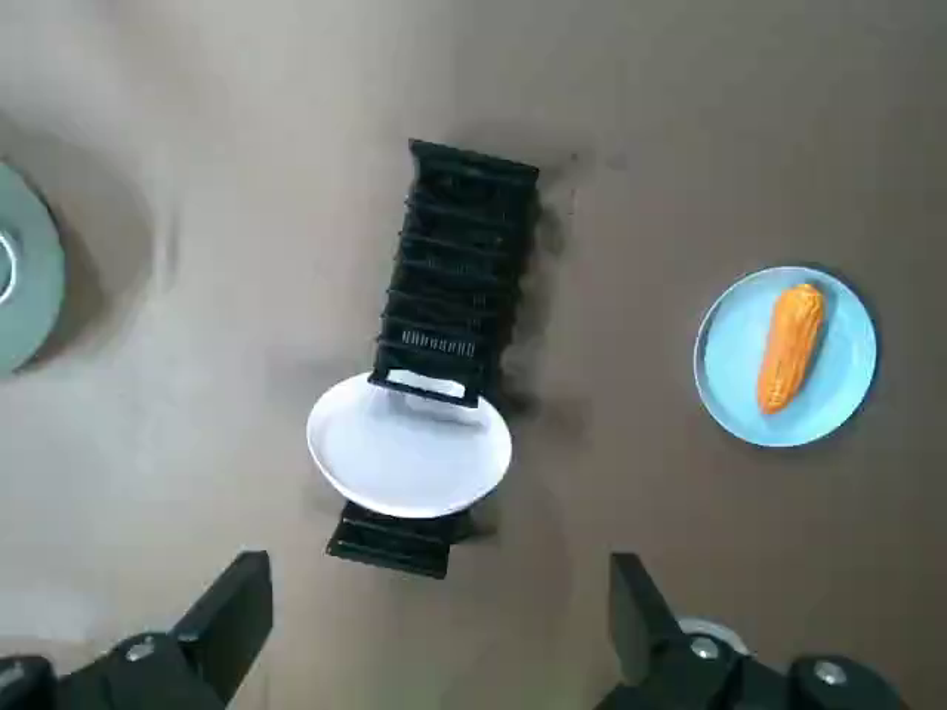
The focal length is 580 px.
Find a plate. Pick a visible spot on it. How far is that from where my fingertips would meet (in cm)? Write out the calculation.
Where the fingertips would meet: pixel (444, 558), depth ≈ 15.6 cm
Plate: pixel (731, 336), depth ≈ 59.1 cm
Ahead = object depth - fingertip depth = 59.1 - 15.6 = 43.5 cm
Right of the fingertips ≈ 27.4 cm
Down from the fingertips ≈ -7.6 cm
Total distance = sqrt(ahead^2 + right^2 + down^2) = sqrt(43.5^2 + 27.4^2 + (-7.6)^2) = 52.0 cm
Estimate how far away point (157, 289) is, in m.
0.601
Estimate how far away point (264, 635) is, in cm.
13.3
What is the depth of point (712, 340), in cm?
59.3
